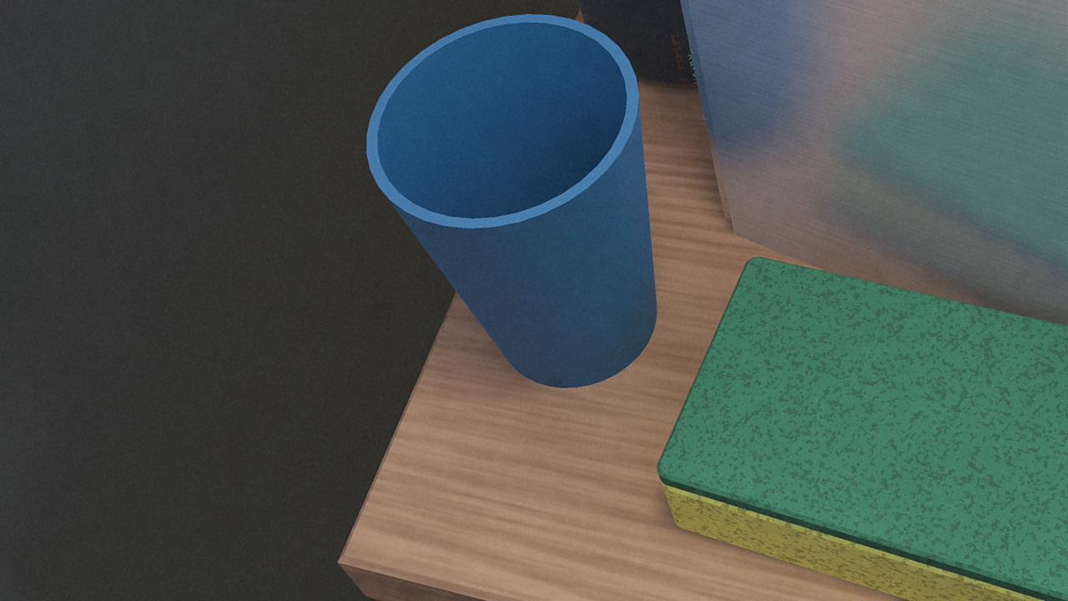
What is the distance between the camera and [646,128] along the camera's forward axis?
1.563 feet

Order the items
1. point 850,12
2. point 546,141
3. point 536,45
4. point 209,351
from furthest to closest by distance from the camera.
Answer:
point 209,351 > point 546,141 > point 536,45 > point 850,12

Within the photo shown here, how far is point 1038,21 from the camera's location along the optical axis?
0.970ft

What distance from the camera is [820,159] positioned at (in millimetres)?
382

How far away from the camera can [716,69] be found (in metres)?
0.38

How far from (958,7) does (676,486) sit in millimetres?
138

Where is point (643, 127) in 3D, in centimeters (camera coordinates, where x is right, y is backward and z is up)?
(3.7, -47.7, 5.9)

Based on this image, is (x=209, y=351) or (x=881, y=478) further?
(x=209, y=351)

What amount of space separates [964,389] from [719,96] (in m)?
0.10

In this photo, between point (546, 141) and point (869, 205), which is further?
point (546, 141)

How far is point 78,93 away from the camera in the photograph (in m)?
0.60

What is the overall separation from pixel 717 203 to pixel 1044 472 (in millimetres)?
148

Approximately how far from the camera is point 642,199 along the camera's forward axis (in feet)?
1.24

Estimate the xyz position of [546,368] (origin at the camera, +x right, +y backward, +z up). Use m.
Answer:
(0.004, -0.414, -0.020)

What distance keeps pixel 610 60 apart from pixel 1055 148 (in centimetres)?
11.4

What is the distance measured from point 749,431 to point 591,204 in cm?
7.3

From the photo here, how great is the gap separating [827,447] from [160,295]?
406mm

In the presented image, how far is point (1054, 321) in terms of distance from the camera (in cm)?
37.7

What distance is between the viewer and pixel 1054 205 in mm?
339

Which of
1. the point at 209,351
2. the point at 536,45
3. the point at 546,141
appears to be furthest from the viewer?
the point at 209,351

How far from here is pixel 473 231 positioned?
1.131ft

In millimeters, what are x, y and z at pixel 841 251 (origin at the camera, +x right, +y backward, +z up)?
(91, -413, 14)
